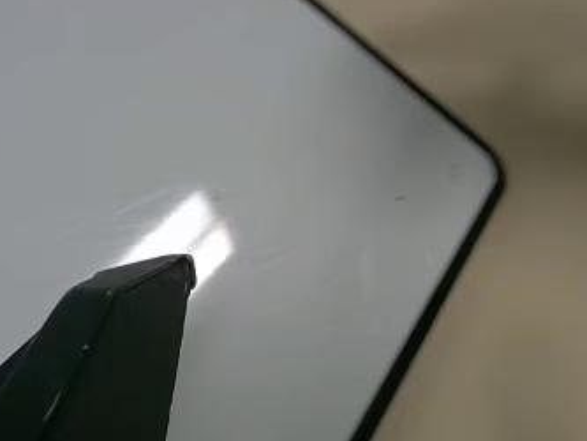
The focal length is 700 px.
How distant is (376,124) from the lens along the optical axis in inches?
8.71

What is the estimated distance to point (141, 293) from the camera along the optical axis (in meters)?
0.086

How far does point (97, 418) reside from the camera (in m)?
0.070

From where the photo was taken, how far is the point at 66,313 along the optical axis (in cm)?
7.6

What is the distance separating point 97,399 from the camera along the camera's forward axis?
70 mm

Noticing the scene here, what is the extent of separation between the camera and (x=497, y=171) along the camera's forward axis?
0.233m

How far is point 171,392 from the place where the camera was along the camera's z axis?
0.319 feet

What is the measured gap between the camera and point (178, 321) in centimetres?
10.2

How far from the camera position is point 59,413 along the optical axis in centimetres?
6.4
